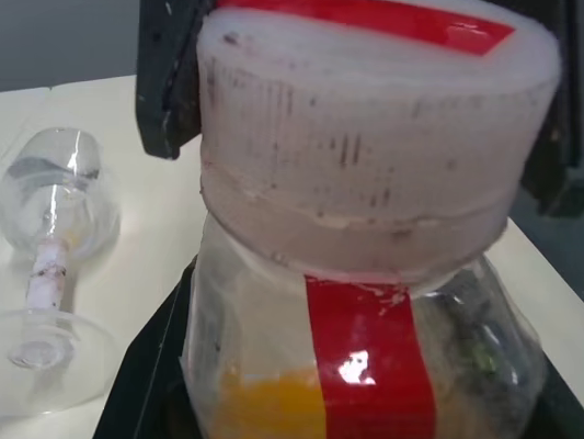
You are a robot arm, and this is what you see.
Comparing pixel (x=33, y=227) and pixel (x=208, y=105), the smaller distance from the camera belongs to pixel (x=208, y=105).
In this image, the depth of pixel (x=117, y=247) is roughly 301 millimetres.
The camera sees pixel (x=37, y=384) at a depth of 213 millimetres.
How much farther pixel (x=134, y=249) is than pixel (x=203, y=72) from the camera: 242 millimetres.
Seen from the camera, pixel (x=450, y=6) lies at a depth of 63 millimetres.
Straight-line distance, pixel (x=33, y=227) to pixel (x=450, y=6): 271 millimetres.
